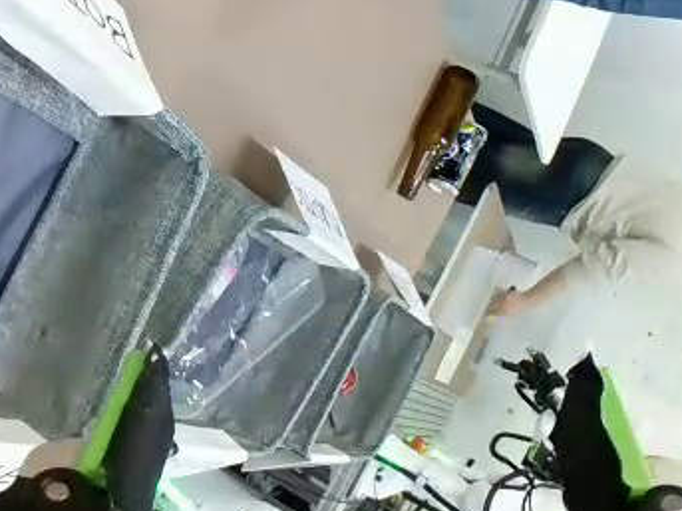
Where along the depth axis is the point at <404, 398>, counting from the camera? 106.9 cm
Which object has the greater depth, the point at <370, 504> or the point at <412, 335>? the point at <370, 504>
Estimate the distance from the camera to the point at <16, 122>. 41.6 cm
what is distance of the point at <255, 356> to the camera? 76.2 cm
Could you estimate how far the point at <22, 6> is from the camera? 30.0 cm
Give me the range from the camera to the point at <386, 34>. 78.4 cm
